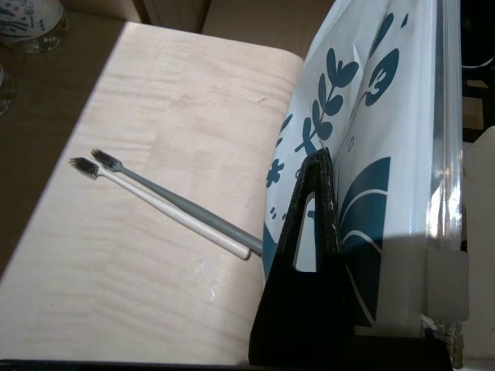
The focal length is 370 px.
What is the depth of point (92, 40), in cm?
38.5
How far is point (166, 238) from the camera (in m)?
0.31
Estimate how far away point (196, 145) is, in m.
0.34
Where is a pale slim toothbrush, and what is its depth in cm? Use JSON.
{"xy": [85, 165], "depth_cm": 31.8}
